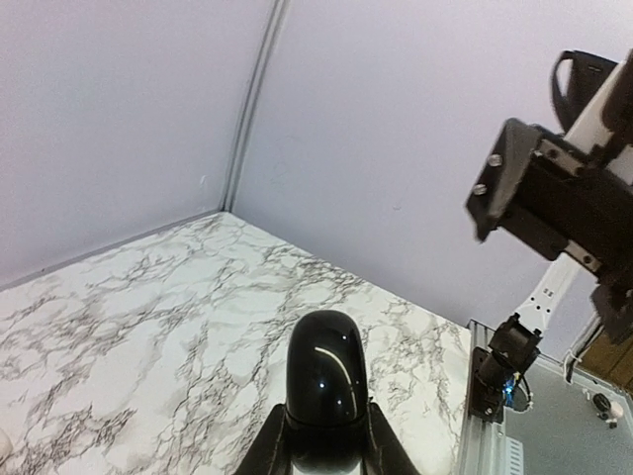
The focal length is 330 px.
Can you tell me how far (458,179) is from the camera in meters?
0.675

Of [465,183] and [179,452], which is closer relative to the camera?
[179,452]

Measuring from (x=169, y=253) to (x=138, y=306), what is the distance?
17.5cm

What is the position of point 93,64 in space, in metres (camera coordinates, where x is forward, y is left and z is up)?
(0.406, 0.379, 0.296)

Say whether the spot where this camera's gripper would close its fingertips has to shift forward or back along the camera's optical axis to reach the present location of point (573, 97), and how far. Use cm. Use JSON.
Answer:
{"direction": "forward", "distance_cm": 9.4}

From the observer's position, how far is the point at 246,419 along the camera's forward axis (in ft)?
1.197

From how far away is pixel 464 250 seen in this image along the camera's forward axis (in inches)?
28.03

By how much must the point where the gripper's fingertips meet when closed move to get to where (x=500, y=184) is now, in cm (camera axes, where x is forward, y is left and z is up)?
(4.2, -8.0, 8.0)

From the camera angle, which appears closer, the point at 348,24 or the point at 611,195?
the point at 611,195

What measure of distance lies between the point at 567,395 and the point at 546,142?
2.269ft

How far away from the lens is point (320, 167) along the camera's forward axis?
2.637 ft

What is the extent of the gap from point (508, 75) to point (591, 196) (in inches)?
22.60

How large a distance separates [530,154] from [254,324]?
0.476 m

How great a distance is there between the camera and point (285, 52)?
29.56 inches

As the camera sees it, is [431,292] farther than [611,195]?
Yes

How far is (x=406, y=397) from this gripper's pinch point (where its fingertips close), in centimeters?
43.8

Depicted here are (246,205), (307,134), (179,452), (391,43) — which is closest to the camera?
(179,452)

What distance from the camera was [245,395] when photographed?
0.398 metres

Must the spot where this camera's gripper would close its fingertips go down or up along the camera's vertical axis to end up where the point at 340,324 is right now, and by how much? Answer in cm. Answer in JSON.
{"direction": "up", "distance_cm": 3.1}

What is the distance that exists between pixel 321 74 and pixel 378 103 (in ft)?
0.520

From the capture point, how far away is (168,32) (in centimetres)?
50.2

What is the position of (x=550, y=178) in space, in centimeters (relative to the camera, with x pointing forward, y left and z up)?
(16.6, -13.7, 3.9)

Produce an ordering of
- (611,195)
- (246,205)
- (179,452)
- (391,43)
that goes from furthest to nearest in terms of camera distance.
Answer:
(246,205) → (391,43) → (179,452) → (611,195)

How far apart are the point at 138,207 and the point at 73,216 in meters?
0.164

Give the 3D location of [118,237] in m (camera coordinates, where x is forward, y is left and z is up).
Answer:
(0.621, 0.436, 0.013)

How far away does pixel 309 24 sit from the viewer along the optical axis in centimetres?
70.4

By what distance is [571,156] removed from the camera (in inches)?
6.08
